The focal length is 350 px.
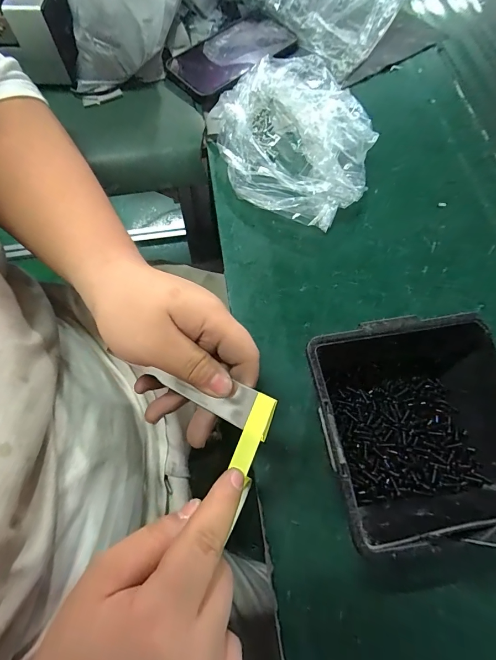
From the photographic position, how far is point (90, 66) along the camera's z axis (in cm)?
33.1

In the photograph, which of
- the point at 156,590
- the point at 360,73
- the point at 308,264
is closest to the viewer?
the point at 156,590

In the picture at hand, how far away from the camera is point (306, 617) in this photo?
241 millimetres

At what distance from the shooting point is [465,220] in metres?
0.332

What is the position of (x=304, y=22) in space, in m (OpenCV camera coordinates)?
(0.063, -0.351, 0.370)

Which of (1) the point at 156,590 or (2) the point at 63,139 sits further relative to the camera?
(2) the point at 63,139

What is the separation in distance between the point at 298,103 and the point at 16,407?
36.2cm

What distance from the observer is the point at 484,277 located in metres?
0.317

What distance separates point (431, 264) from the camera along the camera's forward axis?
319 millimetres

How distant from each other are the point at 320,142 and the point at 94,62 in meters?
0.253

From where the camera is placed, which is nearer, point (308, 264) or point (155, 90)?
point (308, 264)

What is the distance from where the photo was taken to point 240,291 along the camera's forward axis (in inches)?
11.89

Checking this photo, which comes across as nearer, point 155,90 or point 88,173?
point 88,173

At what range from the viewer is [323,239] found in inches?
12.55

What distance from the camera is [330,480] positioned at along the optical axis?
262 mm

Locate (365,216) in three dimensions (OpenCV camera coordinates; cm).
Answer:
(10.8, -11.0, 33.0)

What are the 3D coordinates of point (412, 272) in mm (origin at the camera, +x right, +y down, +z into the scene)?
(141, -54, 316)

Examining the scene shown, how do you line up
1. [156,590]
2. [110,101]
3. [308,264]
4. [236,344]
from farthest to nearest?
1. [110,101]
2. [308,264]
3. [236,344]
4. [156,590]

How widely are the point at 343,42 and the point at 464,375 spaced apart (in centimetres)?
38.5

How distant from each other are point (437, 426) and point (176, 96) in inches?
15.58

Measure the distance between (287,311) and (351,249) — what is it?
8.6 centimetres

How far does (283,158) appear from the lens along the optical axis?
0.340m

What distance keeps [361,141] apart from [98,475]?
354 millimetres
